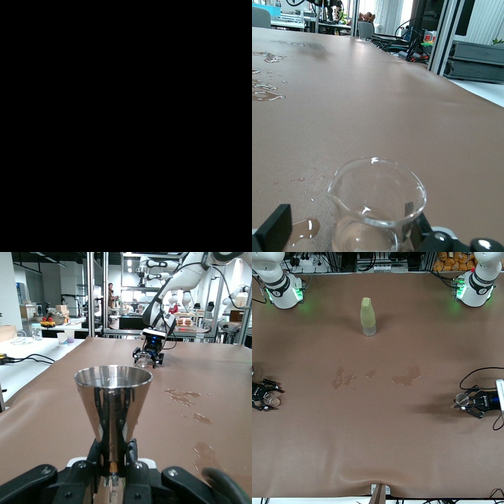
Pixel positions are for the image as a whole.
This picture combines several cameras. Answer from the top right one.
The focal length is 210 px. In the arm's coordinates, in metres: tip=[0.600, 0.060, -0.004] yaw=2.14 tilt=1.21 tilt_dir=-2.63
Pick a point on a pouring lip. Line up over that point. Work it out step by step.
Pouring lip: at (332, 193)
Where the gripper would land: (350, 207)
Error right in the image ~ -0.015 m
Error up in the image ~ 0.017 m
Image right, in the arm's axes = (cos(yaw), sin(yaw)) = (cos(2.14), sin(2.14)) = (-0.539, 0.842)
Image up, in the arm's axes = (-sin(yaw), cos(yaw)) = (-0.842, -0.539)
Move = error right * image right + error up * image up = -0.015 * (-0.539, 0.842) + 0.017 * (-0.842, -0.539) = (-0.006, -0.022) m
Target = tip + move = (0.600, 0.060) + (-0.006, -0.022) = (0.594, 0.038) m
Length of the move = sqrt((-0.006)**2 + (-0.022)**2) = 0.023 m
Already lined up (within 0.02 m)? 0.023 >= 0.02, so no
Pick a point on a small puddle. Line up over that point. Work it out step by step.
Small puddle: at (304, 228)
Where the gripper would land: (350, 207)
Error right in the image ~ -0.032 m
Error up in the image ~ -0.015 m
Image right, in the arm's axes = (cos(yaw), sin(yaw)) = (cos(2.14), sin(2.14)) = (-0.539, 0.842)
Image up, in the arm's axes = (-sin(yaw), cos(yaw)) = (-0.842, -0.539)
Move = error right * image right + error up * image up = -0.032 * (-0.539, 0.842) + (-0.015) * (-0.842, -0.539) = (0.030, -0.019) m
Target = tip + move = (0.600, 0.060) + (0.030, -0.019) = (0.630, 0.041) m
Length of the move = sqrt(0.030**2 + (-0.019)**2) = 0.036 m
Already lined up (within 0.02 m)? 0.036 >= 0.02, so no
